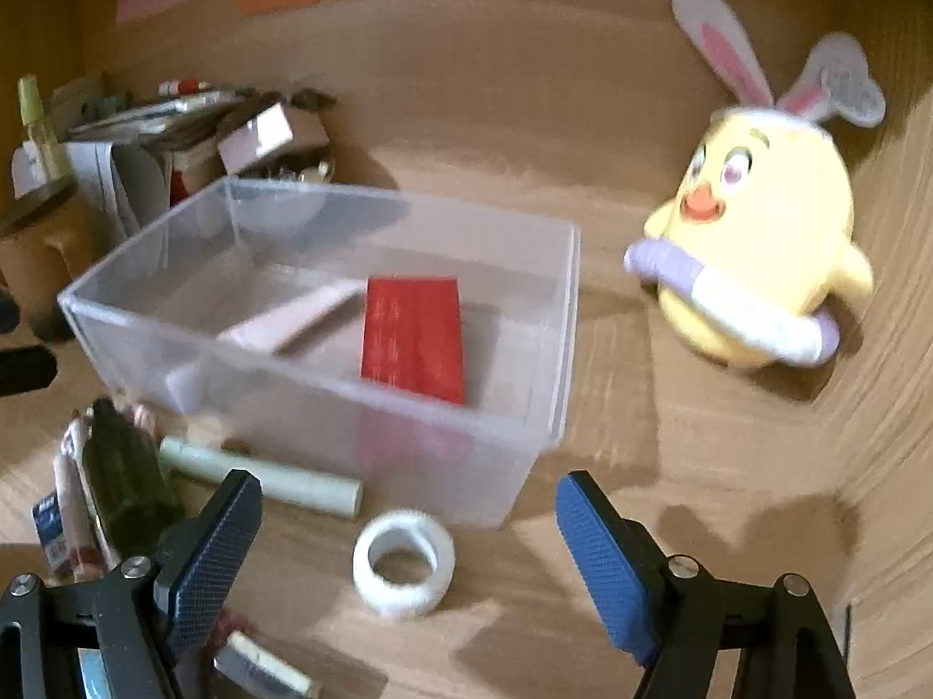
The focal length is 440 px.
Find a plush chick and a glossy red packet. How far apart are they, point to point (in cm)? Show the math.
Plush chick: pixel (762, 249), depth ≈ 17.6 cm
Glossy red packet: pixel (413, 337), depth ≈ 24.1 cm
Gap across the image ≈ 19.8 cm
Depth gap = 24.1 − 17.6 = 6.5 cm
Distance = √(gap across the image² + depth gap²) = √(19.8² + 6.5²) = 20.8 cm
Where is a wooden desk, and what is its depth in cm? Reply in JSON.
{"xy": [556, 673], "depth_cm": 13.2}
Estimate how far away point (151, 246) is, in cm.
24.1
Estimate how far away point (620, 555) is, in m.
0.074
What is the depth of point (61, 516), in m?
0.157
